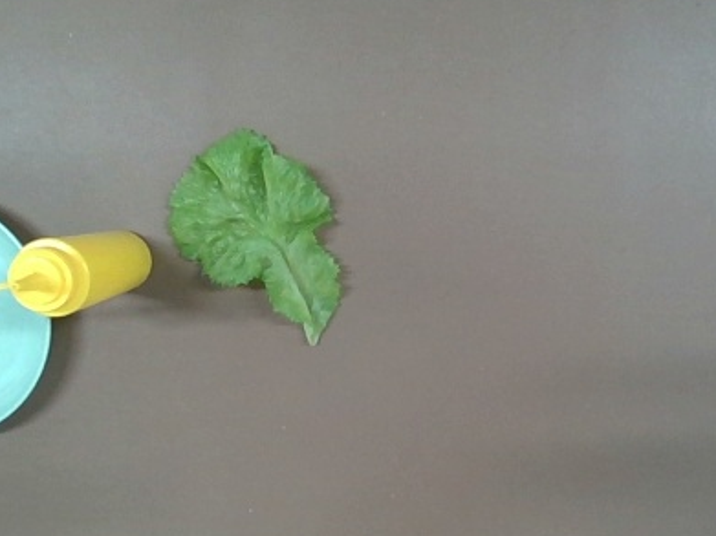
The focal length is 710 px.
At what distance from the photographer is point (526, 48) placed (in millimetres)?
545

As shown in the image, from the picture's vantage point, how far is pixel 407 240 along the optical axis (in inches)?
22.12

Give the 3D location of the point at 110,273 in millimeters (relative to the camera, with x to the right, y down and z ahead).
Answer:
(-163, 4, 473)

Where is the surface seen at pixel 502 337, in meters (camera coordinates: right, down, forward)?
(0.117, 0.056, 0.565)

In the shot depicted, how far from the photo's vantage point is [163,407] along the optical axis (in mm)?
579

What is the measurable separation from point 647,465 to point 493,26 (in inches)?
14.70

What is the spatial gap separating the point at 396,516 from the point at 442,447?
7.2 cm

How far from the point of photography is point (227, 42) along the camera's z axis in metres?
0.552

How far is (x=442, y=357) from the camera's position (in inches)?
22.39

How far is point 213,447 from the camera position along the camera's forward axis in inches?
22.86

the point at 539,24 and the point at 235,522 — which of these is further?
the point at 235,522

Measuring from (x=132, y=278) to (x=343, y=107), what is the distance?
0.670ft

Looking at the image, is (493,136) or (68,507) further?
(68,507)

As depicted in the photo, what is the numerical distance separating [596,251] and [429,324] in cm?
14.4

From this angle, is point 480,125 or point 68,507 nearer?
point 480,125

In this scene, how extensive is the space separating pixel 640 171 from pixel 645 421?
0.203 metres

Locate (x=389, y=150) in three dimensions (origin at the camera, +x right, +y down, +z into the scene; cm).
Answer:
(2.4, -9.0, 55.6)

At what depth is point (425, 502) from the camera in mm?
579

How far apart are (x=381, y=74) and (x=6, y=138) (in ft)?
0.965

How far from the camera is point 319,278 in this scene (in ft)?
1.829

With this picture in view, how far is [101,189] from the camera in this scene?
0.565 meters
